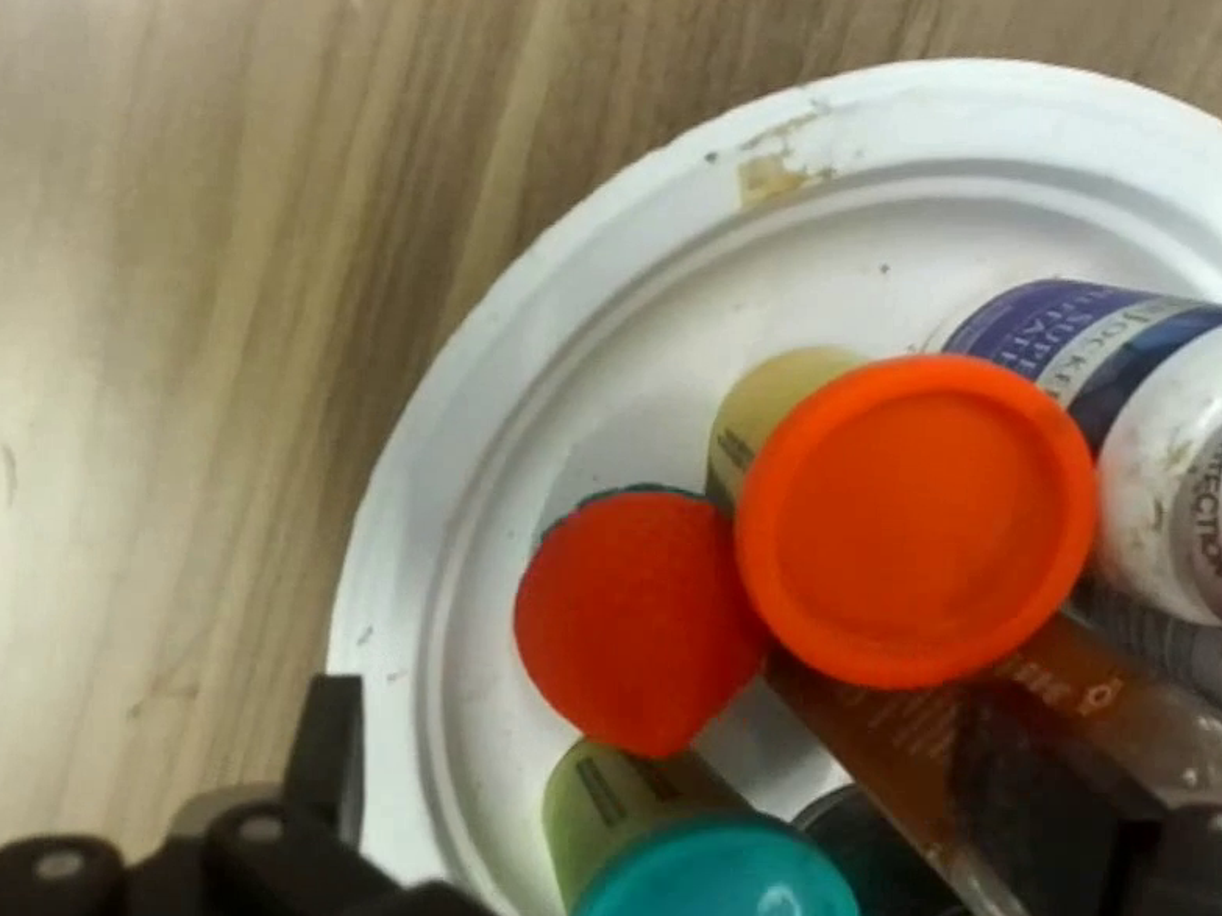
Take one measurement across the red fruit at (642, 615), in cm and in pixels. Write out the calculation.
Physical size ≈ 4.3 cm
Endpoints: (551, 528), (729, 698)
Apparent size = √((729 - 551)² + (698 - 528)²) = 246 px
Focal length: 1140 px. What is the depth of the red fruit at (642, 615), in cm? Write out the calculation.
Distance = focal length · physical size / apparent size = 1140 · 4.3 / 246 = 19.9 cm
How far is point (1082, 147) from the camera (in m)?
0.191
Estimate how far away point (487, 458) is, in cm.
19.6
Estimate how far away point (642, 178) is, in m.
0.182
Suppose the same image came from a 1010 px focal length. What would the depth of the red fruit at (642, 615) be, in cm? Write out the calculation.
Distance = focal length · physical size / apparent size = 1010 · 4.3 / 246 = 17.7 cm
